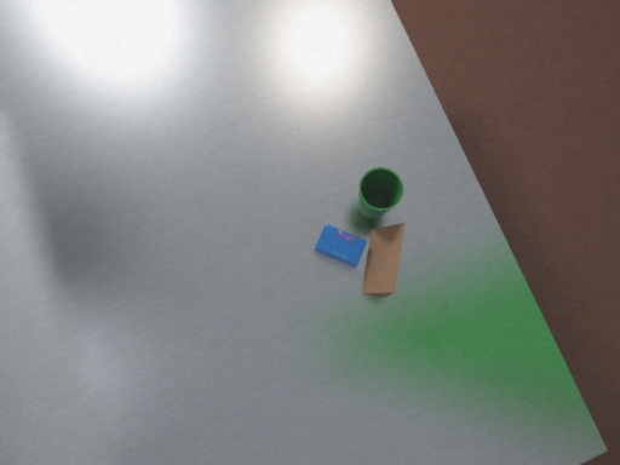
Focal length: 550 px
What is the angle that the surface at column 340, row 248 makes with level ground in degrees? 0°.
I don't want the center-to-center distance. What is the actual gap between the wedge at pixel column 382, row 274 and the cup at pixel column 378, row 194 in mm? 18 millimeters.
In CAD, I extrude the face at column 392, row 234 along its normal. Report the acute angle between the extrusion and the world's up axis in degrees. 66°.
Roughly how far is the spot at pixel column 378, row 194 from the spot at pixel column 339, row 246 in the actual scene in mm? 118 millimeters.
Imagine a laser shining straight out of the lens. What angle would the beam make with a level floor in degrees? 78°.
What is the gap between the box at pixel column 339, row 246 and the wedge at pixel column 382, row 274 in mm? 6 millimeters.
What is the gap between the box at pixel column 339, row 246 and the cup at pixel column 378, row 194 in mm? 40 millimeters.
